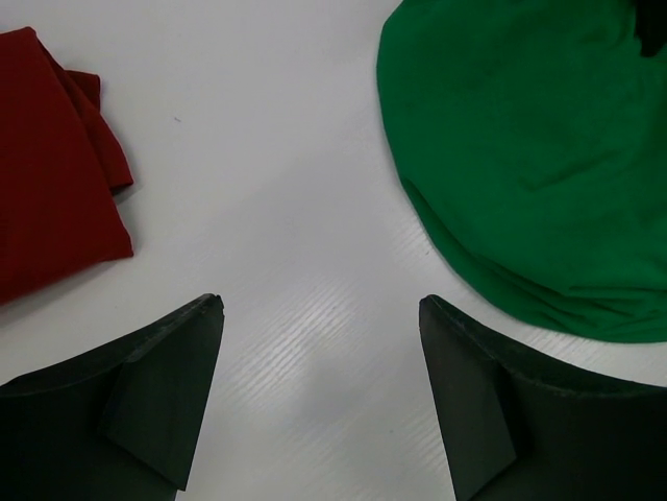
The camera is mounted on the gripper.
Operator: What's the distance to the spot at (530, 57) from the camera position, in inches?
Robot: The z-distance from the camera to the spot at (530, 57) is 11.7 inches.
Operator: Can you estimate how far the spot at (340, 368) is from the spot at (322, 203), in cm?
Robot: From the spot at (322, 203) to the spot at (340, 368) it is 12.2 centimeters.
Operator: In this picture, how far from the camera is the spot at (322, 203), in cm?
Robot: The depth of the spot at (322, 203) is 31.0 centimeters.
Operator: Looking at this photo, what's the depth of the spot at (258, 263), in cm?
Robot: The spot at (258, 263) has a depth from the camera of 30.2 centimeters.
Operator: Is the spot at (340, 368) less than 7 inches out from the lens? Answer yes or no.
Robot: No
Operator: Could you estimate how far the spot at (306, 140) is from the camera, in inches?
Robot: In camera coordinates, the spot at (306, 140) has a depth of 12.7 inches.
